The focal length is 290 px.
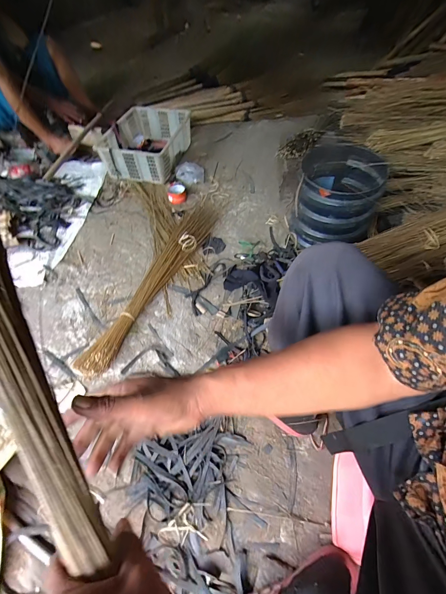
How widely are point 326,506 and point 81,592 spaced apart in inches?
22.34

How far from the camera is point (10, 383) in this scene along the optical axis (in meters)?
0.247

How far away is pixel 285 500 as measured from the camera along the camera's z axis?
62.5 centimetres

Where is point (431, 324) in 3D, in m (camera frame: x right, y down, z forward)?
(0.194, 0.026, 0.269)

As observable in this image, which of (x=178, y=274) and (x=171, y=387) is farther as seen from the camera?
(x=178, y=274)

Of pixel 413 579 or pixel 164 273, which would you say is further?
pixel 164 273

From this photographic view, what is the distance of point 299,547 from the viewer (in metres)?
0.573

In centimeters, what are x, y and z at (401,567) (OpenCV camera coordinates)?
(22.2, 33.6, 35.7)

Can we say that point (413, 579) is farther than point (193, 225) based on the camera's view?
No

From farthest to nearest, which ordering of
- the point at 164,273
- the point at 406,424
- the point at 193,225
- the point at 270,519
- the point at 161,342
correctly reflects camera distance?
the point at 193,225 → the point at 164,273 → the point at 161,342 → the point at 270,519 → the point at 406,424

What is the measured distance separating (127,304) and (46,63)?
46.40 inches

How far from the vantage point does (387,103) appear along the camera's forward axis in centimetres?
90.4

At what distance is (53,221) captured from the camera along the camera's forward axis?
116.7 centimetres

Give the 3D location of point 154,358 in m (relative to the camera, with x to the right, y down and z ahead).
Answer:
(-0.196, 0.176, 0.830)

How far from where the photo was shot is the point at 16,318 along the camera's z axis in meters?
0.271

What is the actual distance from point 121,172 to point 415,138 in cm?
112.7

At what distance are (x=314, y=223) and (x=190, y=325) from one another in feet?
1.652

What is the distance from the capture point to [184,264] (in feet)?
3.380

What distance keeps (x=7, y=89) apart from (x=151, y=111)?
576mm

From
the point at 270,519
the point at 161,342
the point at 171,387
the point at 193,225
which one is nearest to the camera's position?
the point at 171,387

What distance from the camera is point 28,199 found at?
1184 mm

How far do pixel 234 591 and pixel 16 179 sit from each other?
1.555 m

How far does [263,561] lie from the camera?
0.568 meters
